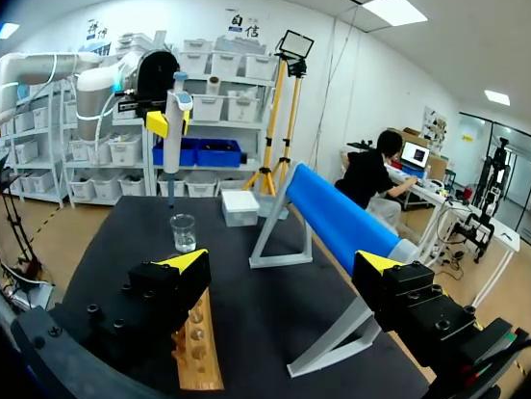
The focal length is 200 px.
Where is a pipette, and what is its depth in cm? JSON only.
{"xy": [174, 130], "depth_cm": 22.5}
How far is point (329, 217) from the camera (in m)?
0.269
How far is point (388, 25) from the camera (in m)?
1.856
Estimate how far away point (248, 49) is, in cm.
196.5
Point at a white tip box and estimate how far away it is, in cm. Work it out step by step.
Location: (241, 207)
Opposite edges: (222, 208), (260, 208)
Span in pixels = 260 - 222 = 38 px
Physical span ≈ 11.6 cm
Depth = focal length · physical span / span in pixels = 200 · 11.6 / 38 = 61.1 cm
